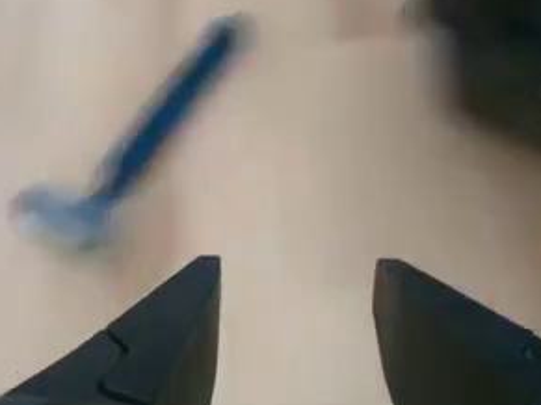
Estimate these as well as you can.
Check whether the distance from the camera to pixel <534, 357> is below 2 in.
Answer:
no
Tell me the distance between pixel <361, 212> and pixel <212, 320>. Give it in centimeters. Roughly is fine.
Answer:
12 cm
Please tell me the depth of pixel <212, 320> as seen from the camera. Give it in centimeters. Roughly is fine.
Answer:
9 cm
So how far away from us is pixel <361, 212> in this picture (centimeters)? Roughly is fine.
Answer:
21 cm
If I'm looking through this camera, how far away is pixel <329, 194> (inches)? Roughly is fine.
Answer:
8 in
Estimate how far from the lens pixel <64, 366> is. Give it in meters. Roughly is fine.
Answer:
0.06 m
